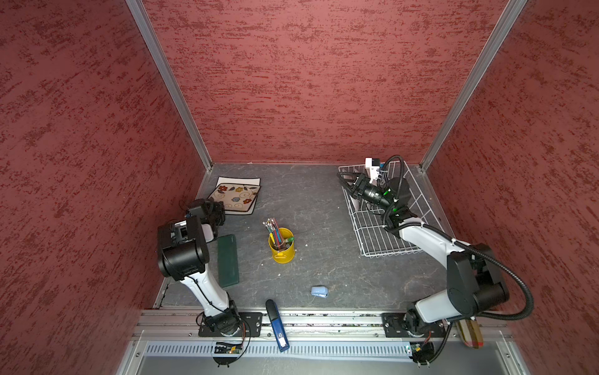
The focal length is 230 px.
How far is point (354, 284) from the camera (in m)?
0.84
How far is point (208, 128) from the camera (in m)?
1.11
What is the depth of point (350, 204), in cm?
94.6
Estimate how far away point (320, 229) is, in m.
0.99
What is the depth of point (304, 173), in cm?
121.6
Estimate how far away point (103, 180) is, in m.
0.62
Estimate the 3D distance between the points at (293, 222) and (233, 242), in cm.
26.3
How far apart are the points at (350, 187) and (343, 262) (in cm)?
35.8
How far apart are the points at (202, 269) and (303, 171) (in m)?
0.79
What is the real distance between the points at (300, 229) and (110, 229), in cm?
64.0
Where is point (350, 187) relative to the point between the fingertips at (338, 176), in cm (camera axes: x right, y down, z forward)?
2.6, 3.7, -7.7
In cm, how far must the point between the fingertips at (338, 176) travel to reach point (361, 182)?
9.9
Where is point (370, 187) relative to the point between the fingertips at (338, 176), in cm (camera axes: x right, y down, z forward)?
9.4, 3.9, -5.6
